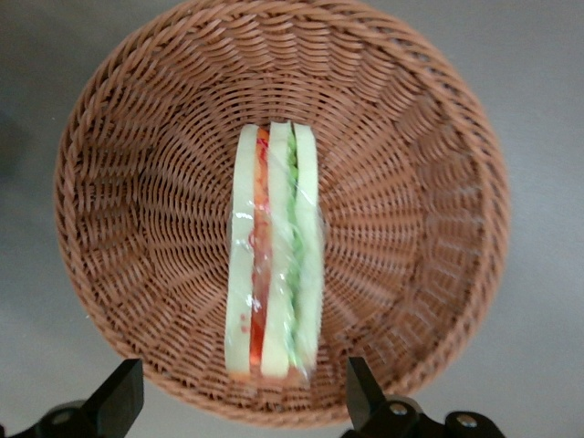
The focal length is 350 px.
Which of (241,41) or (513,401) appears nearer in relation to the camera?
(241,41)

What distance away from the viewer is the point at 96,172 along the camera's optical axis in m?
0.238

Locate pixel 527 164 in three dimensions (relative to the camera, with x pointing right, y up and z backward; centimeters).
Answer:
(16.5, 4.2, -24.9)

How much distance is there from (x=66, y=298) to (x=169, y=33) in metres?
0.250

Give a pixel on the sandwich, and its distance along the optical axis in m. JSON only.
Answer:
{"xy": [274, 255], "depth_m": 0.184}

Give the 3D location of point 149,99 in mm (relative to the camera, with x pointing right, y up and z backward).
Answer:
(-95, 81, -230)

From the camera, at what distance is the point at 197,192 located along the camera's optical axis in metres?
0.261

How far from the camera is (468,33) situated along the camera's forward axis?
231mm

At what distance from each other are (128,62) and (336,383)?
256mm

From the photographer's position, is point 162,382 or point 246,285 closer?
point 246,285

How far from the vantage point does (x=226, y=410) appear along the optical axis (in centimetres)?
26.3

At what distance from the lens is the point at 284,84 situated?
0.239m

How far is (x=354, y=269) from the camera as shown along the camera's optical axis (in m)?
0.270

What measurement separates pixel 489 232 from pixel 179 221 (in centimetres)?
21.3

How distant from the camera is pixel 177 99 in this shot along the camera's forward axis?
240 mm

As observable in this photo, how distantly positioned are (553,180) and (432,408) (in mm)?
212

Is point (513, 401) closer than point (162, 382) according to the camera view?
No

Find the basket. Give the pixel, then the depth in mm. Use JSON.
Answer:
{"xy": [119, 165], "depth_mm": 249}

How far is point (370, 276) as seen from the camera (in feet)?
0.888
